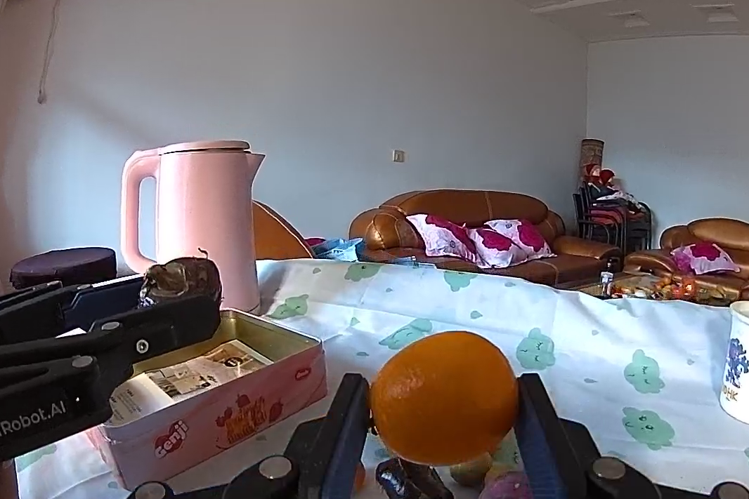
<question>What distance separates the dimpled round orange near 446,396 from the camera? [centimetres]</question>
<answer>10.1 centimetres</answer>
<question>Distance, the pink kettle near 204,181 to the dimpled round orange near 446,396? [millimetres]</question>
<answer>457 millimetres</answer>
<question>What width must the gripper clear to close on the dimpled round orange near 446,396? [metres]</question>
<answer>0.038 metres</answer>
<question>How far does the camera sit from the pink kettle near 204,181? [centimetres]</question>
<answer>44.2 centimetres</answer>
